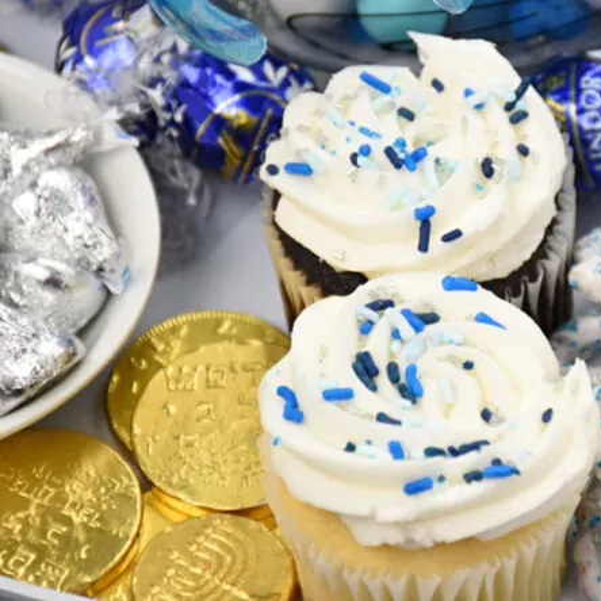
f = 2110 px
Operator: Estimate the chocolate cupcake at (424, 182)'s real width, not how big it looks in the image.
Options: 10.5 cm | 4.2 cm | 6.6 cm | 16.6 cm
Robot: 6.6 cm
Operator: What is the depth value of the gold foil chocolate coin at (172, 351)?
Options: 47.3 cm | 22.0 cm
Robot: 47.3 cm
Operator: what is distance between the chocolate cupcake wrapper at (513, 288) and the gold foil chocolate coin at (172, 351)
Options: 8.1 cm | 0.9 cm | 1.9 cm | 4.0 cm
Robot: 8.1 cm
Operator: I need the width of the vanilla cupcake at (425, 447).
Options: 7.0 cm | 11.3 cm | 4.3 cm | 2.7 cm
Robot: 7.0 cm
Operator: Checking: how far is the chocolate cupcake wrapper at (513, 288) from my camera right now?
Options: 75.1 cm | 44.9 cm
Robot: 44.9 cm
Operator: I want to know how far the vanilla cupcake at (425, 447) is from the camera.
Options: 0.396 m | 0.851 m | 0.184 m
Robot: 0.396 m
